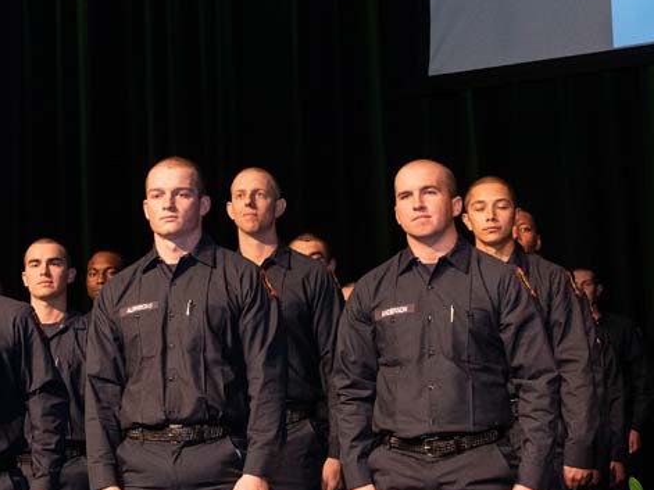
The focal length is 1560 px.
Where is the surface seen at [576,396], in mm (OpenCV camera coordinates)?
(728, 443, 4594)

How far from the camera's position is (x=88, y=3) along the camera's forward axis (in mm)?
9684

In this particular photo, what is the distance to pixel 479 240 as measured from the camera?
547 cm

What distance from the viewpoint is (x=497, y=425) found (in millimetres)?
4132

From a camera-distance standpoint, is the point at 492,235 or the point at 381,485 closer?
the point at 381,485

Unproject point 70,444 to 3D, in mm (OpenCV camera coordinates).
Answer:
(-955, 743, 5736)

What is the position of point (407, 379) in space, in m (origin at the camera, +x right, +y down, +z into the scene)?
(0.21, 0.36, 4.17)

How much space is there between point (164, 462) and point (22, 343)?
0.61m

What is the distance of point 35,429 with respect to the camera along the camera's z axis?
14.7 ft

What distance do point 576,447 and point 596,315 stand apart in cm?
266

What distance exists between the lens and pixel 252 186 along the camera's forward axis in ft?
18.1

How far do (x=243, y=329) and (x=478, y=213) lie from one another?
1332 mm

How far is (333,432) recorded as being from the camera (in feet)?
16.1

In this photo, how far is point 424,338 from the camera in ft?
13.7

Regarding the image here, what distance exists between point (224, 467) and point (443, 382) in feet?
2.11

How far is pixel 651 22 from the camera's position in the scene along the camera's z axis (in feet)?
25.4

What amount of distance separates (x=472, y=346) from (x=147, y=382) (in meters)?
0.91

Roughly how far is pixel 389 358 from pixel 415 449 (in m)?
0.26

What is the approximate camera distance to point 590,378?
4.67m
